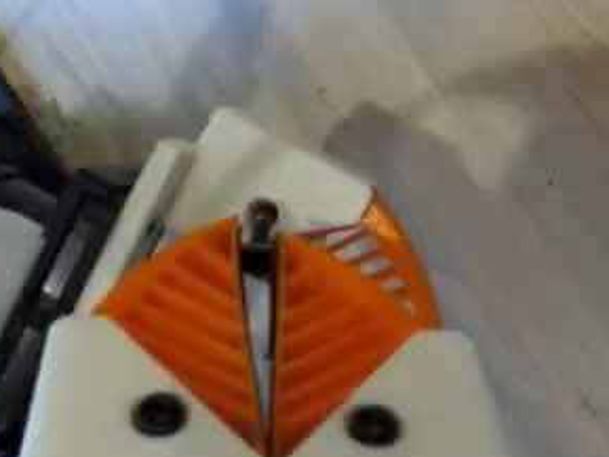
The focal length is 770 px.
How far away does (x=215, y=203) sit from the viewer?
0.717 ft

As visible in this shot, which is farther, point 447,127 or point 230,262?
point 447,127

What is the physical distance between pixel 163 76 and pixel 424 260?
16.7cm

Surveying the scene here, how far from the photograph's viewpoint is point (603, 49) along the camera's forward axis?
351 mm

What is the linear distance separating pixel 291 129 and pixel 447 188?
0.273 ft

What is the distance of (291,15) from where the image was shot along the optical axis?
1.259ft

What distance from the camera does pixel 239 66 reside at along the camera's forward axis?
39.6 cm

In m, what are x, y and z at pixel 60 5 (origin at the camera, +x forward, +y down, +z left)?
(0.416, -0.124, 0.135)

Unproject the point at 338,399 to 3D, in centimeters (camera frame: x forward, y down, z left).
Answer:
(15.0, 3.3, -0.6)

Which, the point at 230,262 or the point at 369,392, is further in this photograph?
the point at 230,262

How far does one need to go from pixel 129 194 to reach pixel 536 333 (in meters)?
0.239

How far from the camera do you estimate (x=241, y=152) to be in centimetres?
21.9

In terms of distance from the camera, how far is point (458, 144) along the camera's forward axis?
14.75 inches

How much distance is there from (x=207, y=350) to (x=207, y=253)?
0.086 feet

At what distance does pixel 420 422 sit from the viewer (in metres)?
0.144

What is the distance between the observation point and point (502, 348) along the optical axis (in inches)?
15.26

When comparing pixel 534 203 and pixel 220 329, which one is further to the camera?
pixel 534 203

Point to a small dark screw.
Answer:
[258,228]
